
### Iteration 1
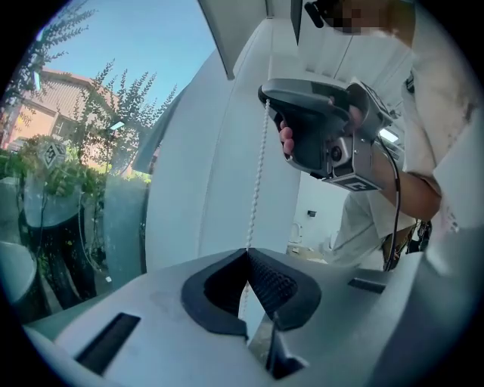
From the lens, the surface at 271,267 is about 7.0cm away.

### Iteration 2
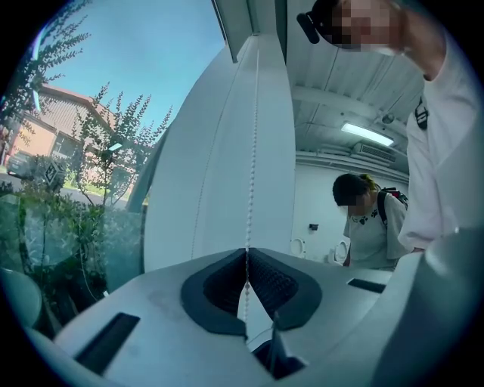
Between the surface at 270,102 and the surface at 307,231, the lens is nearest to the surface at 270,102.
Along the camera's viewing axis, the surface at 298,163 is 257.4cm out.
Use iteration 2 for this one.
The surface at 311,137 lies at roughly 204.9cm from the camera.
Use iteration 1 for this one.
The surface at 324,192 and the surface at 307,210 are 60.9cm apart.
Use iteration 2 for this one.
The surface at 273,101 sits 25.3cm from the camera.
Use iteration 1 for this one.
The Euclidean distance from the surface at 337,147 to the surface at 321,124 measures 4.3cm.
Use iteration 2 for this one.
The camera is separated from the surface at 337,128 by 156.7cm.
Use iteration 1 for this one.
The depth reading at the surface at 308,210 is 232.9cm.
